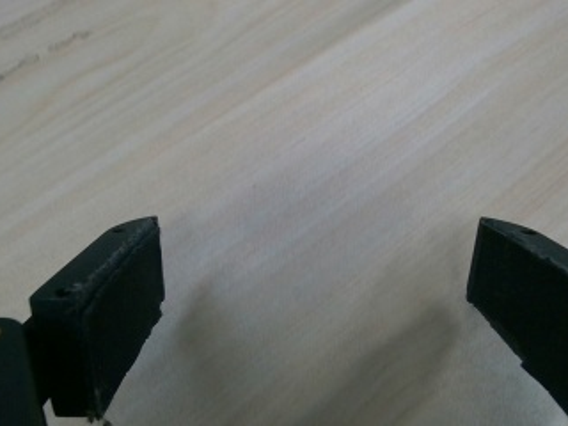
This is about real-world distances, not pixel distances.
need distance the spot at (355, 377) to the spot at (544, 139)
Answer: It's about 10.2 centimeters.
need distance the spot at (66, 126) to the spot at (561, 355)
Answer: It's about 16.3 centimeters.
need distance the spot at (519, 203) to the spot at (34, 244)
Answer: It's about 15.8 centimeters.
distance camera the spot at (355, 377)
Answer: Roughly 10.5 centimeters from the viewpoint.
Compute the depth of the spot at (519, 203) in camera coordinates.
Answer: It's about 12.3 centimeters away.
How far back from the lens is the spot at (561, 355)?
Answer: Depth: 7.0 centimeters.
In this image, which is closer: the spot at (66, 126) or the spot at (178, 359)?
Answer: That would be the spot at (178, 359).
